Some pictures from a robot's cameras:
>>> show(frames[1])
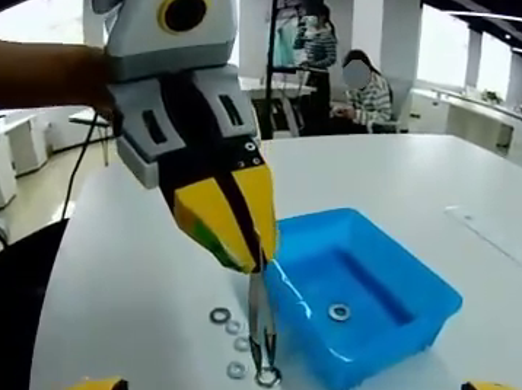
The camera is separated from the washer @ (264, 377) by 20 cm.
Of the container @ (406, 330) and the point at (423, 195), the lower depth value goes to the container @ (406, 330).
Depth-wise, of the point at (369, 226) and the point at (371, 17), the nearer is the point at (369, 226).
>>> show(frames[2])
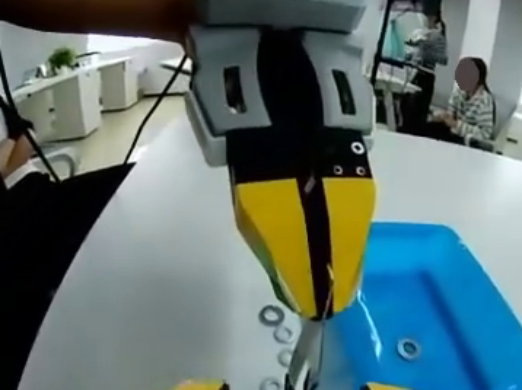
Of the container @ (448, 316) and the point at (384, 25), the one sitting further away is the point at (384, 25).
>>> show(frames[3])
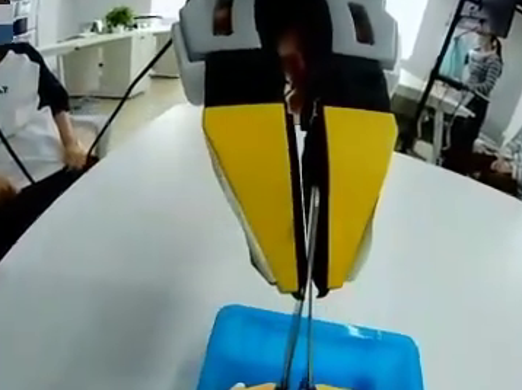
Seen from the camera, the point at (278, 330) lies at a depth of 17 cm.
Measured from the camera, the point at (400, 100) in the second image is 212 cm away.
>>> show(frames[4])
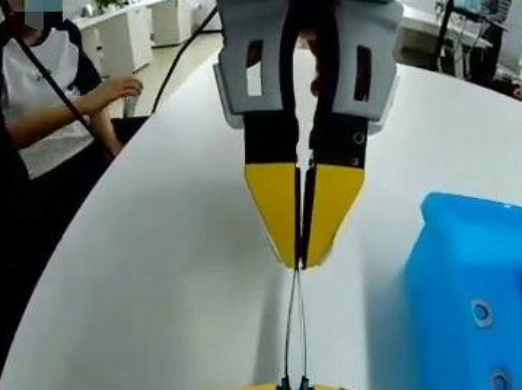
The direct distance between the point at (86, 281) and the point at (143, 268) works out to 4 cm.
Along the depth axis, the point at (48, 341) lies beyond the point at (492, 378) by 3 cm.
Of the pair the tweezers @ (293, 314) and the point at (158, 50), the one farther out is the point at (158, 50).
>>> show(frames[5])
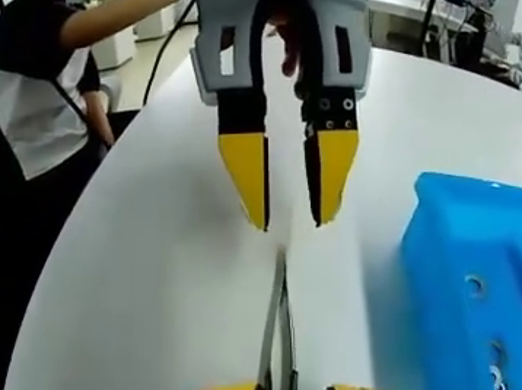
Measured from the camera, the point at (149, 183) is 23 cm away.
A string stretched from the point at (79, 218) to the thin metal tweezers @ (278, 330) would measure 17 cm.
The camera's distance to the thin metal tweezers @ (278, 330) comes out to 14 cm.
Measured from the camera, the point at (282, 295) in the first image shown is 24 cm away.
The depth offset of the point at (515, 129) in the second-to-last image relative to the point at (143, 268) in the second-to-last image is 18 cm.
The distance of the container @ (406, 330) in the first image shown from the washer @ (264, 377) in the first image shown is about 11 cm.
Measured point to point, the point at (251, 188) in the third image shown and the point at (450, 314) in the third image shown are 27 cm apart.
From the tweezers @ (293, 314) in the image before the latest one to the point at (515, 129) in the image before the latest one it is 46 cm.
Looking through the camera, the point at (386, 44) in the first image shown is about 362 cm away.
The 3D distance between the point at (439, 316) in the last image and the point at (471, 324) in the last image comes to 3 cm.
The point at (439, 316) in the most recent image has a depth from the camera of 12 cm.
